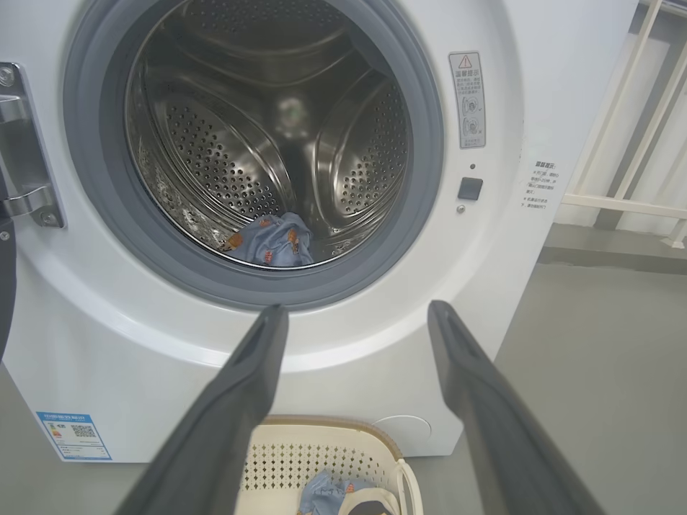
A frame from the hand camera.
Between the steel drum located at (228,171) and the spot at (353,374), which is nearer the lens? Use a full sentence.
Out of the spot at (353,374) and the steel drum located at (228,171), closest to the camera is the spot at (353,374).
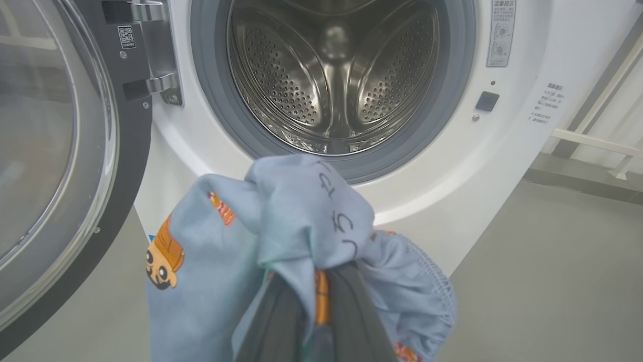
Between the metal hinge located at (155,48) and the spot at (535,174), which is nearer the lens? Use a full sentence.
Out of the spot at (535,174) and the metal hinge located at (155,48), closest to the camera is the metal hinge located at (155,48).
